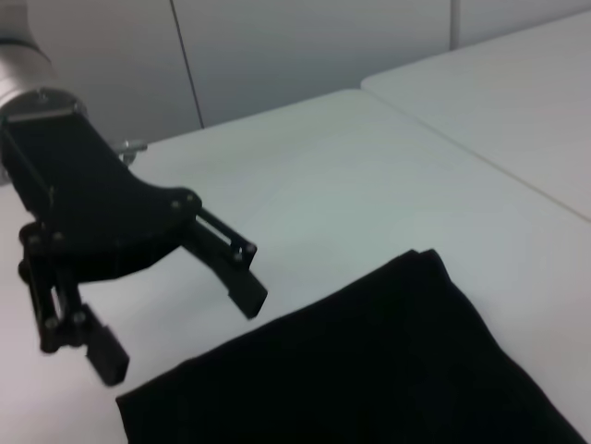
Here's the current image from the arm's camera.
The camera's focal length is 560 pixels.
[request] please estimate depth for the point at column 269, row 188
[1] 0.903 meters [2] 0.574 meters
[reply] [2] 0.574 meters
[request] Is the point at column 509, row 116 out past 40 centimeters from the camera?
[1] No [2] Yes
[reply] [2] Yes
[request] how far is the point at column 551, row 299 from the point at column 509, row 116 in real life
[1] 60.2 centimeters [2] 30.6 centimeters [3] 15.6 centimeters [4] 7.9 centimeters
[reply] [2] 30.6 centimeters
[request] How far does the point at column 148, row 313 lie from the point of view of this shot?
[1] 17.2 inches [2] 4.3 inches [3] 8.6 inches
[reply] [1] 17.2 inches
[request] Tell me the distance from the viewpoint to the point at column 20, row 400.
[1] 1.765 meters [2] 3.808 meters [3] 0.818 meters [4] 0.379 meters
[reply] [4] 0.379 meters
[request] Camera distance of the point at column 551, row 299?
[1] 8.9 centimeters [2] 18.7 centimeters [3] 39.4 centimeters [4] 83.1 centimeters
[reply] [3] 39.4 centimeters
